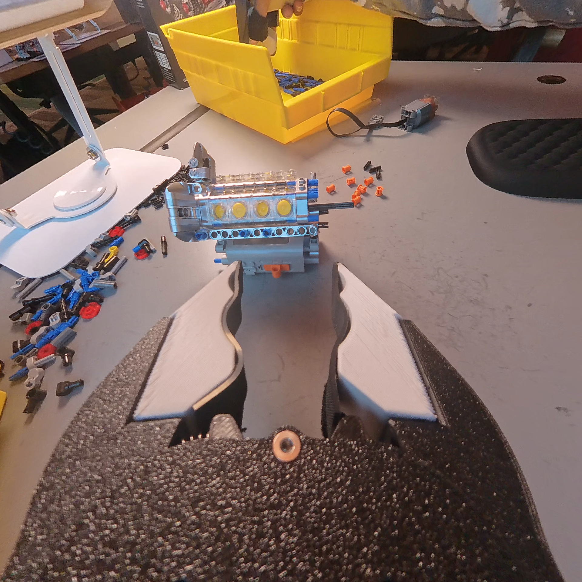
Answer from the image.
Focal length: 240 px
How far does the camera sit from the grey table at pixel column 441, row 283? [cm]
It's about 20.0 cm away.
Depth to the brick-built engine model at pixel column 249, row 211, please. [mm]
Close to 172 mm.
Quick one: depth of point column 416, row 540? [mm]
Maybe 40 mm.
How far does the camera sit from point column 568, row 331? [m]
0.168 m from the camera.
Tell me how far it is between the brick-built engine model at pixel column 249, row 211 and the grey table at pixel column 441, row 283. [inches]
Roughly 6.4 in.
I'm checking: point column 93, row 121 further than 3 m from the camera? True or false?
False.
